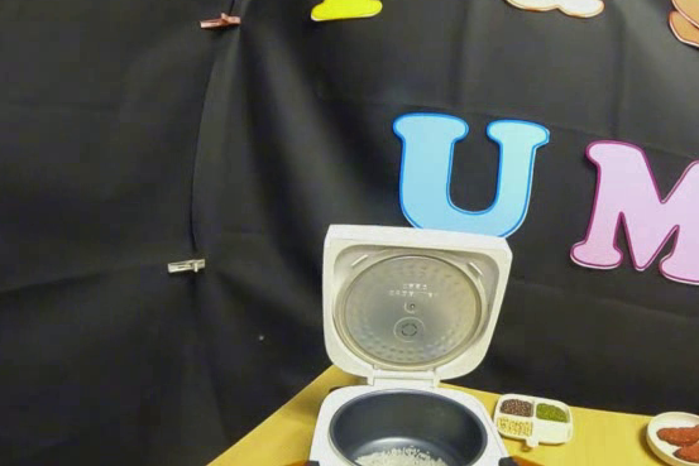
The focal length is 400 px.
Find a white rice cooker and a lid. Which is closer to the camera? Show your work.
White rice cooker: at (406, 452), depth: about 56.0 cm
Lid: at (411, 278), depth: about 50.5 cm
Depths: 50.5 < 56.0
Closer: lid
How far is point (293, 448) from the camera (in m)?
0.59
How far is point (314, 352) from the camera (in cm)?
101.8
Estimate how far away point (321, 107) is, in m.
0.83
